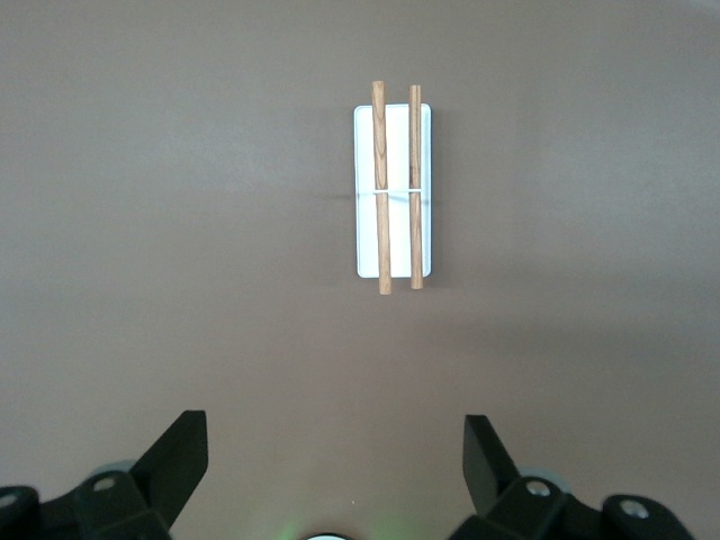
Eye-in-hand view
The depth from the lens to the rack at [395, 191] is 52.8 centimeters.
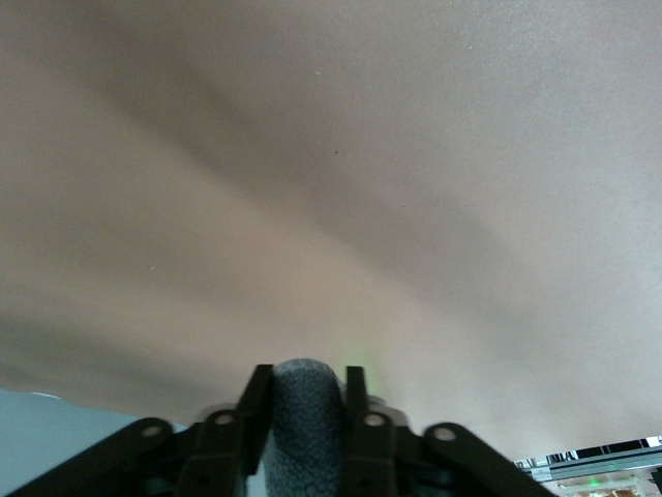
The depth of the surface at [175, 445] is 11.5 centimeters.
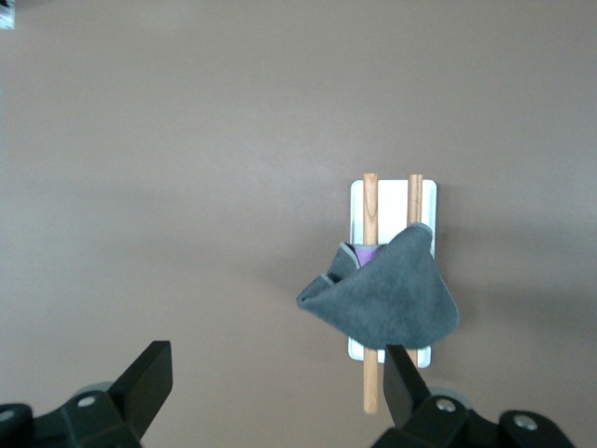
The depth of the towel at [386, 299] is 34.6 centimeters.
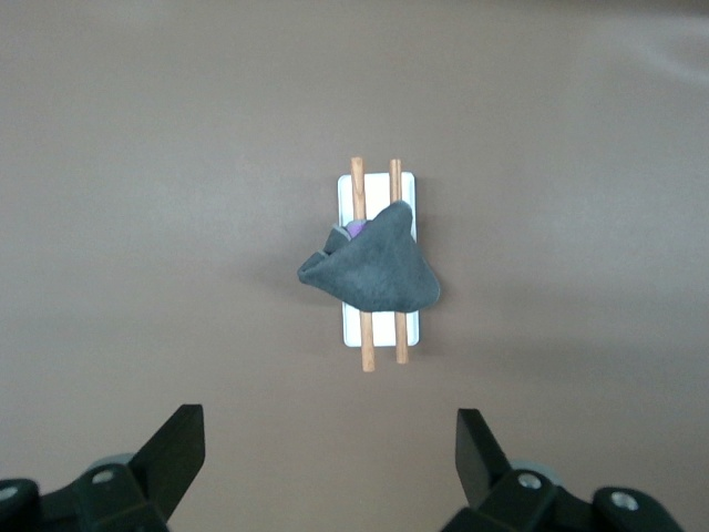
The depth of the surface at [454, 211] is 59.6 centimeters.
